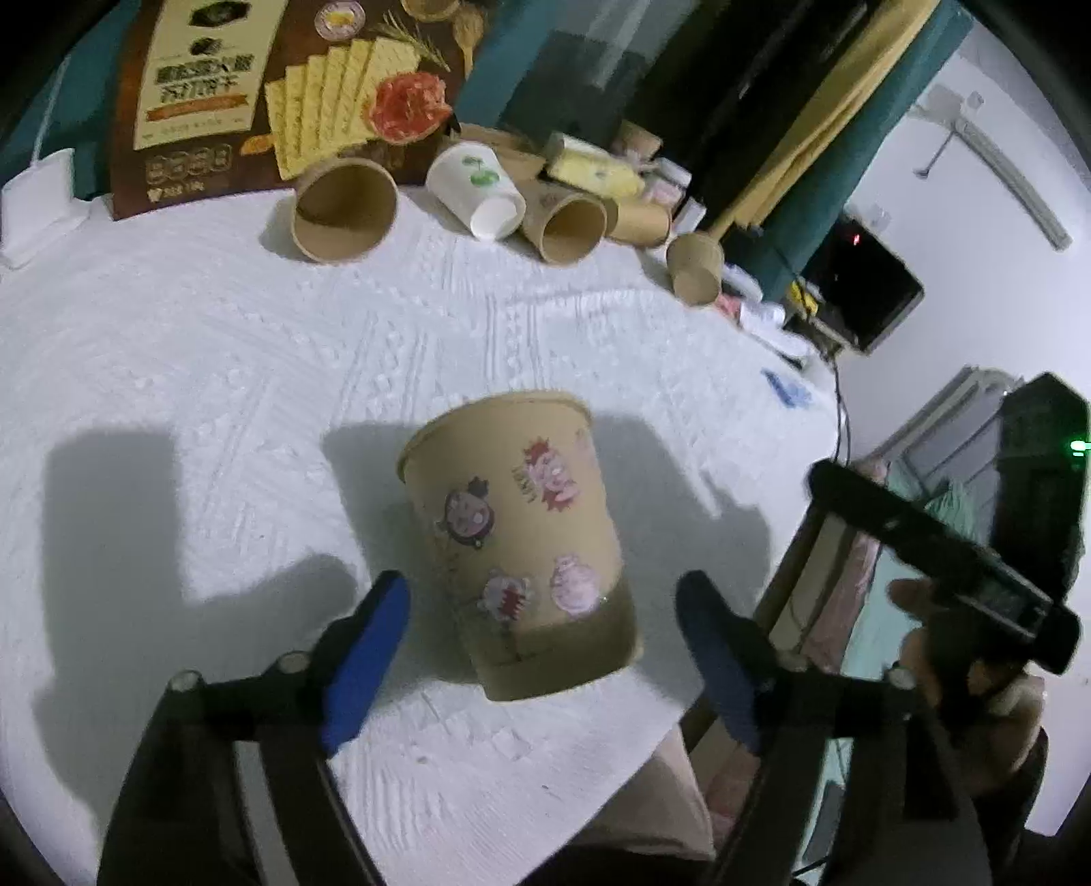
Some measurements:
Q1. Let's figure out how wide the cartoon cup @ (x=519, y=539) is. Round it.
A1. around 6 centimetres

Q2. Please report the distance between the lens and the cartoon cup @ (x=519, y=539). Round it.
A2. around 11 centimetres

